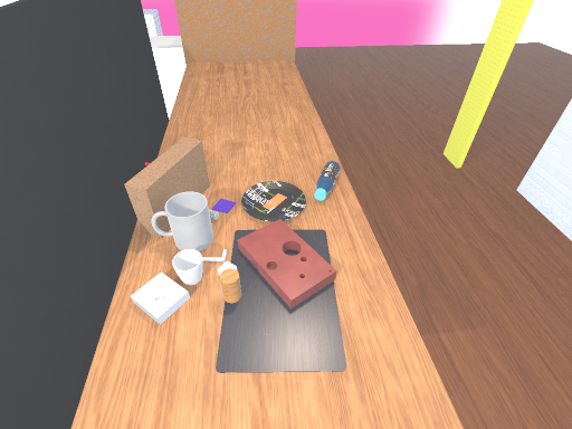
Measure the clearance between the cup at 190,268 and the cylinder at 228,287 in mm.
53
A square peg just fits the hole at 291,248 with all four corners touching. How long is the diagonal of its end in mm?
42
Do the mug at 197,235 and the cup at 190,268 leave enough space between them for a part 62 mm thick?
No
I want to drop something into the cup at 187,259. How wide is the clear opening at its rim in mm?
52
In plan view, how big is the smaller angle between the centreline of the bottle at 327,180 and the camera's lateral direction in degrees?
71
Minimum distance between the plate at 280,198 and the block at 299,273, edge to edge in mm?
10
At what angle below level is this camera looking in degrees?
41
